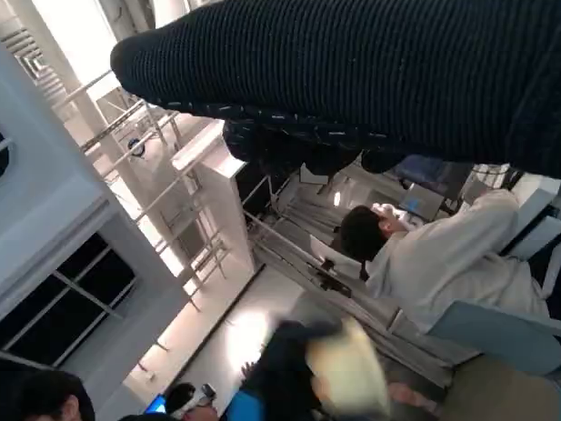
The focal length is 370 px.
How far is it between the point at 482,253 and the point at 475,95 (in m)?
1.195

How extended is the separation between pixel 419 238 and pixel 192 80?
1.186 m

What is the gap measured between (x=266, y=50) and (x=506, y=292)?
1.247 m

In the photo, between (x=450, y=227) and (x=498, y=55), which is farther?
(x=450, y=227)

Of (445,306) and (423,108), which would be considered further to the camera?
(445,306)

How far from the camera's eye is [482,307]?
1059mm

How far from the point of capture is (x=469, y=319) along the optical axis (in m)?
1.105

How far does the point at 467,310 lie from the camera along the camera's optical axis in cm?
108.6

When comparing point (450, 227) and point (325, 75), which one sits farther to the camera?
point (450, 227)

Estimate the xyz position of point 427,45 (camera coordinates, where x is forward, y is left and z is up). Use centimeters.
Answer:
(6.2, -2.5, 2.8)

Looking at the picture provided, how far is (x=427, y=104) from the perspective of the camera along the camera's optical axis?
0.211 feet

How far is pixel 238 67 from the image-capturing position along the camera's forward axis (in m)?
0.077

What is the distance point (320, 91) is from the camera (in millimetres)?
71

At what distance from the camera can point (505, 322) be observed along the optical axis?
1060mm

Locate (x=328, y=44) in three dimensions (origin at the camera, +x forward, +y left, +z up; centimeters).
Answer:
(6.8, -0.9, 3.1)

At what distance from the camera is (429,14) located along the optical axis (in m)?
0.061

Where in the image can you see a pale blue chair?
(501, 334)

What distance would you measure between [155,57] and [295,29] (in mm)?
36
